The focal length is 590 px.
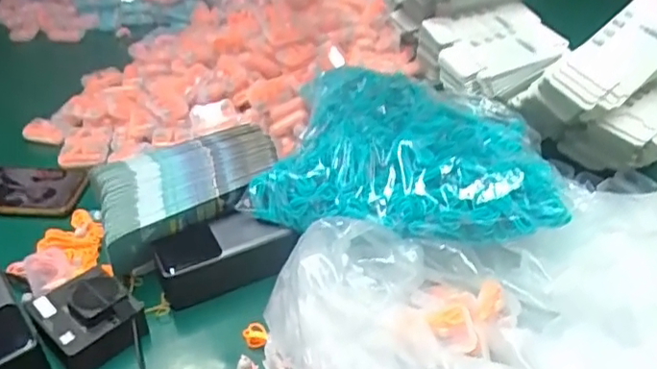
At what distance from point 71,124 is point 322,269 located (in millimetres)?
490

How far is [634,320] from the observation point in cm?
44.3

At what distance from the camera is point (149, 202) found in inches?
21.57

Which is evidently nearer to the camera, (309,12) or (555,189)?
(555,189)

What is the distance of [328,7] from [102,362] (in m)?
0.549

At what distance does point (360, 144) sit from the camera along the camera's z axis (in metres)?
0.564

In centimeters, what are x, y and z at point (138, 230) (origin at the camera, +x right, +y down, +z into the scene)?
(-16.9, 4.1, 52.7)

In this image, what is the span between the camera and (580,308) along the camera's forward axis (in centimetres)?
46.0

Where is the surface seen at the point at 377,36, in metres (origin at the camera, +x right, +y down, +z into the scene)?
(0.070, -0.210, 0.841)

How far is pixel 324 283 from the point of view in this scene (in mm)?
410

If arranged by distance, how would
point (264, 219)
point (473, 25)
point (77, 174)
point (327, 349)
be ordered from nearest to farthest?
point (327, 349), point (264, 219), point (77, 174), point (473, 25)

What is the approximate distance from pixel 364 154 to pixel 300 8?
40.8cm

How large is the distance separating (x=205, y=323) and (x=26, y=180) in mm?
302

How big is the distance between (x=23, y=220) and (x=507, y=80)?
58.8cm

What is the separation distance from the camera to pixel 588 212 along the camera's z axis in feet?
1.602

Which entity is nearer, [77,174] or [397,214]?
[397,214]

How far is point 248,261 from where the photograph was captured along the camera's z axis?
0.547 metres

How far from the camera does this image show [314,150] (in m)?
0.557

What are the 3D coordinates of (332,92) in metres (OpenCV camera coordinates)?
(0.005, -0.096, 0.615)

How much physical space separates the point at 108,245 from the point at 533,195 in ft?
1.238

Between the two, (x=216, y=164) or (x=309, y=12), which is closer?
(x=216, y=164)

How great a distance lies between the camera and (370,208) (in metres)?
0.535

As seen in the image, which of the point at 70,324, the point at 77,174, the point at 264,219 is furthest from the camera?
the point at 77,174
